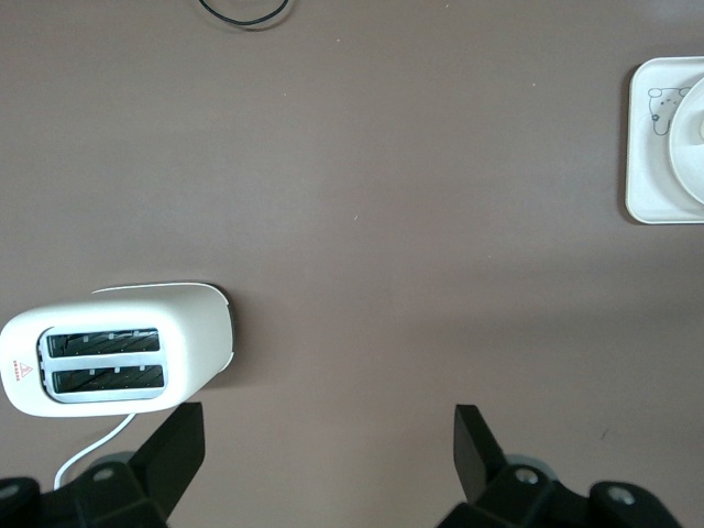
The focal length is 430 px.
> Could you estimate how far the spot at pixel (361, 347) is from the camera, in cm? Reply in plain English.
The depth of the spot at pixel (361, 347) is 62 cm.
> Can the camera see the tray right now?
yes
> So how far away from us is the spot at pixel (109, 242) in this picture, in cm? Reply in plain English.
In this image, the depth of the spot at pixel (109, 242) is roughly 62 cm.
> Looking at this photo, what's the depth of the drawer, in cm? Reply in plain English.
I can't spot any drawer.
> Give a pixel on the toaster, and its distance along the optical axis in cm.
(116, 364), 48 cm
